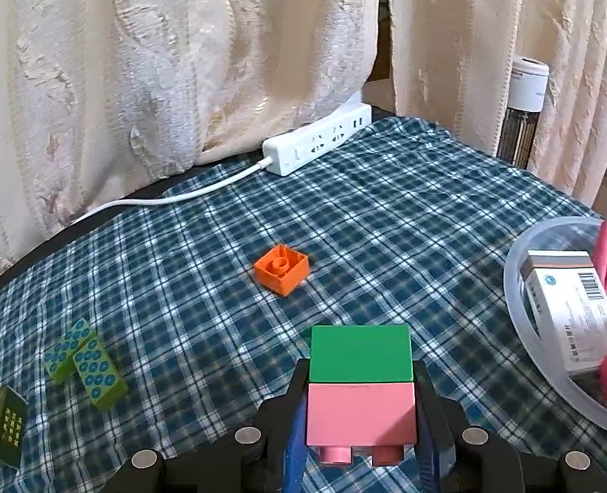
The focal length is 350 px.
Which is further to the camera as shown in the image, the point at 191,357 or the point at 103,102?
the point at 103,102

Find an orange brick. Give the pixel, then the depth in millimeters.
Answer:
(282, 269), 272 millimeters

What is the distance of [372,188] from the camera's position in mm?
381

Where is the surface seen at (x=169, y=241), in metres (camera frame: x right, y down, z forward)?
(-0.146, -0.008, 0.359)

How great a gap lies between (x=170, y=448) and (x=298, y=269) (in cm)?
16.3

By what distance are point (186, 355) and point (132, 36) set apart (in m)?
0.31

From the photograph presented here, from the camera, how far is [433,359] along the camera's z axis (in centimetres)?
21.2

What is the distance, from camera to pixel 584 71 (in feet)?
2.47

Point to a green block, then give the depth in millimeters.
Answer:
(361, 352), 102 millimeters

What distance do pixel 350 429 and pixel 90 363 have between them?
236 millimetres

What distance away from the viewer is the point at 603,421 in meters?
0.12

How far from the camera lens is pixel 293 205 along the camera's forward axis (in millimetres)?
374

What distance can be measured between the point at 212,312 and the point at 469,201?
0.908ft

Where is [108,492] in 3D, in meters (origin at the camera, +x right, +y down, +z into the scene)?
(-0.045, 0.051, 0.053)

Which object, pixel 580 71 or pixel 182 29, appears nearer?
pixel 182 29

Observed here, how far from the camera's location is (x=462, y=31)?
0.45 meters

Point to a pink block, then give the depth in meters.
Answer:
(361, 414), 0.090 meters

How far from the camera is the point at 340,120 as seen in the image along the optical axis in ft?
1.50

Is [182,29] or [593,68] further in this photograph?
[593,68]

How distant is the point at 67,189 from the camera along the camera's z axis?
1.275 feet

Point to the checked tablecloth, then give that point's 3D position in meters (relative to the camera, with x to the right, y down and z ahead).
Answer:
(200, 257), at (-0.101, 0.010, 0.329)

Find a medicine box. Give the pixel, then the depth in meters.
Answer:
(568, 311), 0.185 meters

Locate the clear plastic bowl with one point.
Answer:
[514,286]
